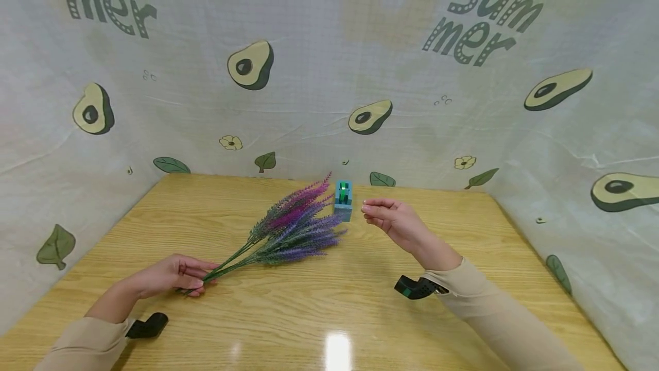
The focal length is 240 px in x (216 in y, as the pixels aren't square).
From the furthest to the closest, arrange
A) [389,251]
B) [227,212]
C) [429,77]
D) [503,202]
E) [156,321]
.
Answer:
1. [503,202]
2. [227,212]
3. [389,251]
4. [429,77]
5. [156,321]

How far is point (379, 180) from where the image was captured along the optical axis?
71.1 centimetres

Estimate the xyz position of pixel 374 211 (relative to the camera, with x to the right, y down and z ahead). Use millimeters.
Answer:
(74, 45, 375)

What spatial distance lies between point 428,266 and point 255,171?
0.549m

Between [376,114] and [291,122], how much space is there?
199 mm

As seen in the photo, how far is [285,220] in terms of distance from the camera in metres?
0.453

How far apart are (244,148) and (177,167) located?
24.8 centimetres

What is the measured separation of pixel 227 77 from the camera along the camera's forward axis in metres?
0.480

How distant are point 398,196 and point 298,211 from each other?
1.153 feet

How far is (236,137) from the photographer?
0.607m

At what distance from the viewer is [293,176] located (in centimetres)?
71.8

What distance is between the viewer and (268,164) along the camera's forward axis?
68.1cm

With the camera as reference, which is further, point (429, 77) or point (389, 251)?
point (389, 251)

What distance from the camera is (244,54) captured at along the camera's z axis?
445mm

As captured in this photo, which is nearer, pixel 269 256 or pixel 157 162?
pixel 269 256

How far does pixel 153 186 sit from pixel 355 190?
58.0 cm

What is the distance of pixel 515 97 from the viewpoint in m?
0.496

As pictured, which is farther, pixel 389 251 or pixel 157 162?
pixel 157 162

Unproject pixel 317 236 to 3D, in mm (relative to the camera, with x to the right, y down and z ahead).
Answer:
(-22, 118, 492)

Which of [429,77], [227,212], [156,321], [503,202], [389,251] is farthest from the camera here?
[503,202]

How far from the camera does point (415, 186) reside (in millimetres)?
717

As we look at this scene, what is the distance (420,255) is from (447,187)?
44.7cm

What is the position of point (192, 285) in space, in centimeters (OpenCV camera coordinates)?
(-24.1, 19.4, 41.5)
